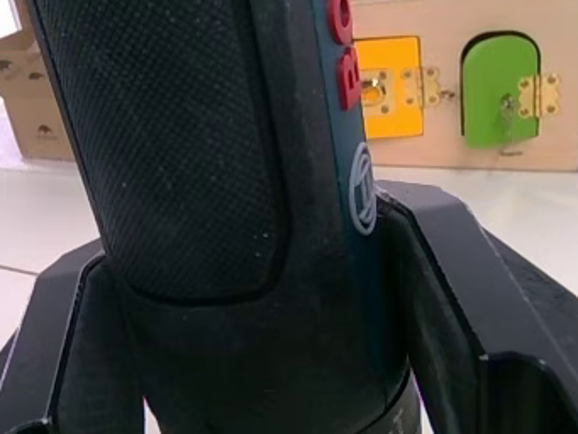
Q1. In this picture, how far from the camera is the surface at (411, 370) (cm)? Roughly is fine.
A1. 9 cm

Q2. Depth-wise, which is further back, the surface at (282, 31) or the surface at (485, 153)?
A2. the surface at (485, 153)

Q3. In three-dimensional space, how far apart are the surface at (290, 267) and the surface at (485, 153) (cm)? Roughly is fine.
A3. 41 cm

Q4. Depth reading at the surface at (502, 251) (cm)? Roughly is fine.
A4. 7 cm

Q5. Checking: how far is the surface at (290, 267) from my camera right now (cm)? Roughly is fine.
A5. 7 cm

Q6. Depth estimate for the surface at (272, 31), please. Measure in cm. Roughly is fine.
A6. 6 cm

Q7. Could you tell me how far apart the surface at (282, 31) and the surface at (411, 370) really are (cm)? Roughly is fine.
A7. 5 cm

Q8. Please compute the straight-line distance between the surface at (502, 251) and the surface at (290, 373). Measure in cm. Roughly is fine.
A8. 3 cm

